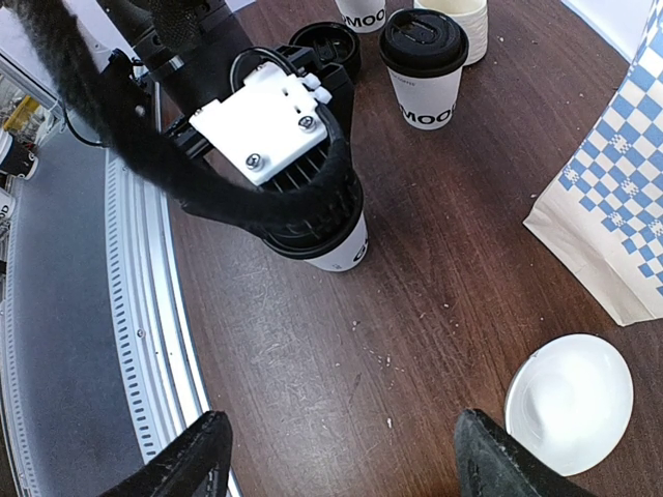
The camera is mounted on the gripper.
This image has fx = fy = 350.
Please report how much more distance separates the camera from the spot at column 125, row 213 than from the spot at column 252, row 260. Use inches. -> Around 2.9 inches deeper.
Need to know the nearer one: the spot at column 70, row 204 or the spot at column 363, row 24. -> The spot at column 363, row 24 is nearer the lens.
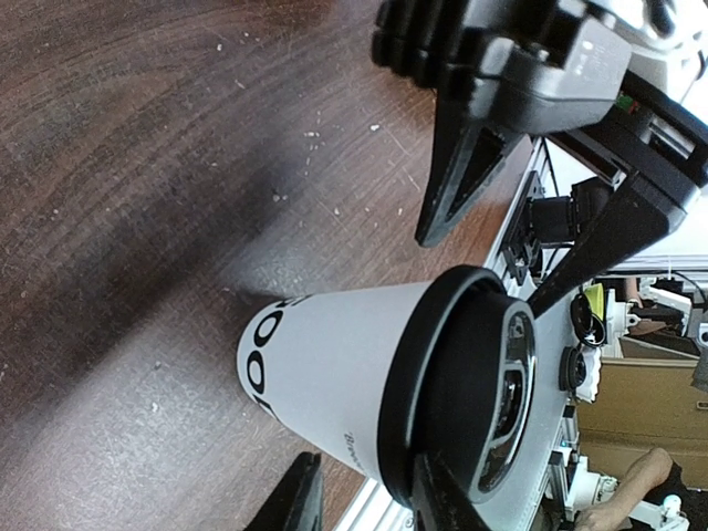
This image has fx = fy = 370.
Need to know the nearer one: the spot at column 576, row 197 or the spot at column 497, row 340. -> The spot at column 497, row 340 is nearer the lens.
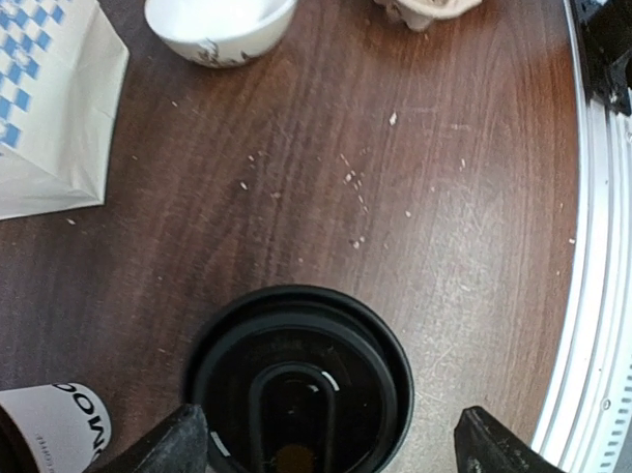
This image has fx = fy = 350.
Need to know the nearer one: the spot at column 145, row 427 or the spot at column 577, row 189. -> The spot at column 145, row 427 is nearer the lens.
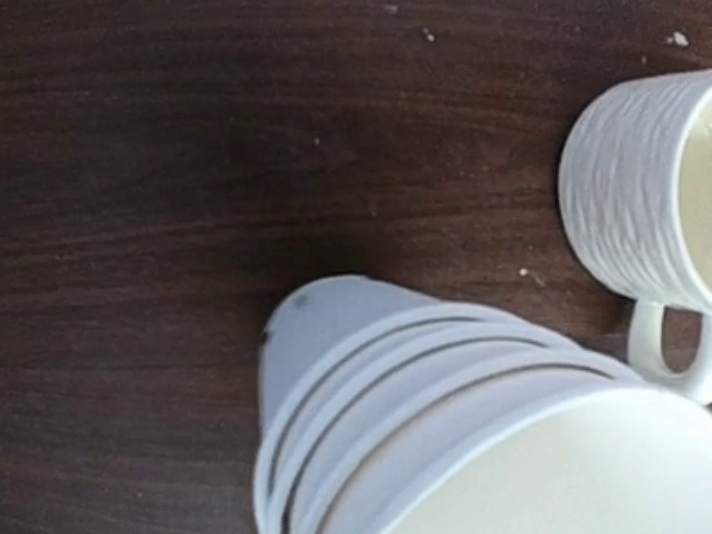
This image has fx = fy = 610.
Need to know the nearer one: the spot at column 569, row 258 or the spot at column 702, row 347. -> The spot at column 702, row 347 is nearer the lens.
